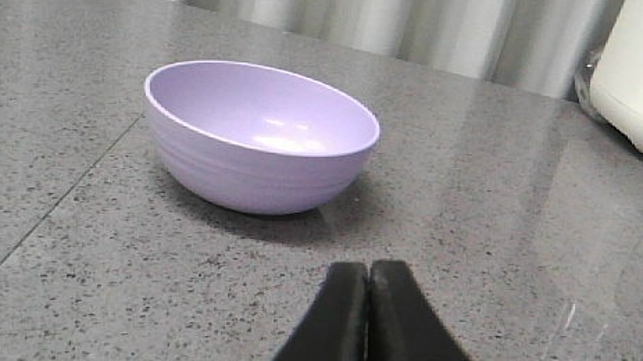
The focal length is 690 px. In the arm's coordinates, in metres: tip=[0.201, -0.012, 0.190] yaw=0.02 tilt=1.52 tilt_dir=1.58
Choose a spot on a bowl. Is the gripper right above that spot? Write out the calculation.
Bowl: pixel (299, 127)
Going straight down, the gripper lands: below the image
Offset right in the image ≈ -0.020 m
Offset up in the image ≈ 0.324 m
Image right, in the arm's axes = (cos(yaw), sin(yaw)) = (cos(0.02), sin(0.02)) = (1.000, 0.020)
Image up, in the arm's axes = (-sin(yaw), cos(yaw)) = (-0.020, 1.000)
Move = offset right * image right + offset up * image up = -0.020 * (1.000, 0.020) + 0.324 * (-0.020, 1.000) = (-0.026, 0.324) m
Target = tip + move = (0.201, -0.012) + (-0.026, 0.324) = (0.175, 0.312) m
Distance to move = sqrt((-0.026)^2 + 0.324^2) = 0.325 m
Lined up (within 0.02 m)? 0.325 >= 0.02, so no
